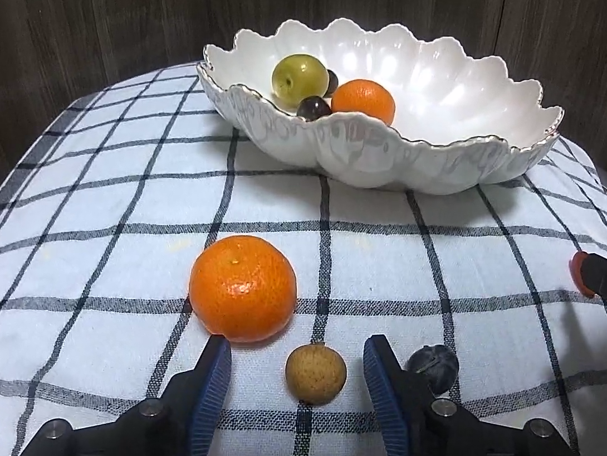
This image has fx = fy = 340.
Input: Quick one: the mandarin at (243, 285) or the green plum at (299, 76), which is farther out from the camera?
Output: the green plum
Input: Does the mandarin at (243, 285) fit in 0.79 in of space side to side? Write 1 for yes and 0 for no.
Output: 0
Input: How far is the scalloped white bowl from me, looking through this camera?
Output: 10.7 in
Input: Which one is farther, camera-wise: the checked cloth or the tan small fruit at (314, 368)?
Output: the checked cloth
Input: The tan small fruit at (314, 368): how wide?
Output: 0.9 in
